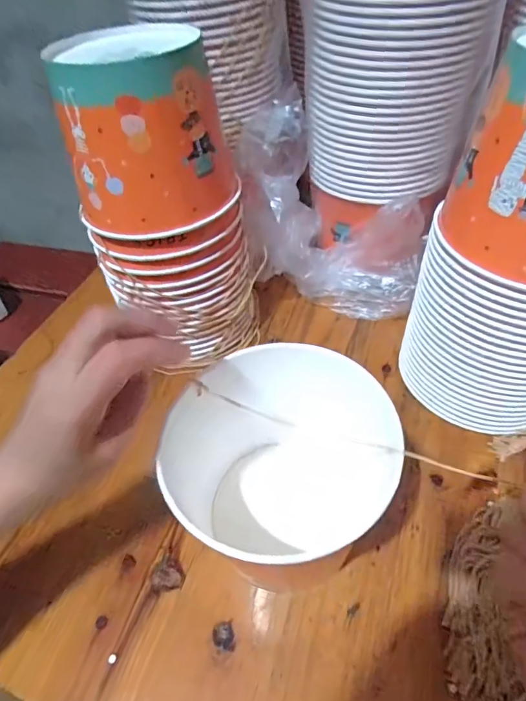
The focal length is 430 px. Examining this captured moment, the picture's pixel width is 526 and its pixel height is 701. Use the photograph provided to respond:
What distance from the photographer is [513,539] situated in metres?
0.215

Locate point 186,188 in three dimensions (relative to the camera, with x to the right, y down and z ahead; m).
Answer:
(-0.069, -0.145, 0.390)

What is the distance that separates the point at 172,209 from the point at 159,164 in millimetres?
40

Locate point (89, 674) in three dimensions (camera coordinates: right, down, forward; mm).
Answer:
(-130, 243, 325)

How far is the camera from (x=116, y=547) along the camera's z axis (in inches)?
15.31

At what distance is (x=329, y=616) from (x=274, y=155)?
460 millimetres

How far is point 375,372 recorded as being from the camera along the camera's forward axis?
50.2 cm

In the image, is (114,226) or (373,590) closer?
(373,590)

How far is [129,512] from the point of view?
1.336 ft

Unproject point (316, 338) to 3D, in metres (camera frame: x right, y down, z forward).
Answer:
(0.067, -0.015, 0.546)

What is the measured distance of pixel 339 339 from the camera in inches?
21.32

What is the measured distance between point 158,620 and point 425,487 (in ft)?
0.843

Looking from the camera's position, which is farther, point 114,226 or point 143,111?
point 114,226

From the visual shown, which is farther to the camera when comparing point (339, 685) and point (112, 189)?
point (112, 189)

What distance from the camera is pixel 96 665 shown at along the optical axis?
328mm

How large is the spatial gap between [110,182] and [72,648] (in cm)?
37.9

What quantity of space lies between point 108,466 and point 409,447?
296 millimetres

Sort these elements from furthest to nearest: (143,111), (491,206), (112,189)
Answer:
(112,189) → (143,111) → (491,206)

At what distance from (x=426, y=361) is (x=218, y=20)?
42.1cm

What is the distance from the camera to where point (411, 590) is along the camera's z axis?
34.8cm

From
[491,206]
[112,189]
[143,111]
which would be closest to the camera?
[491,206]

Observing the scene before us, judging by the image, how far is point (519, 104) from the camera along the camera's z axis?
271 mm

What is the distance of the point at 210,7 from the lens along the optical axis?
17.54 inches
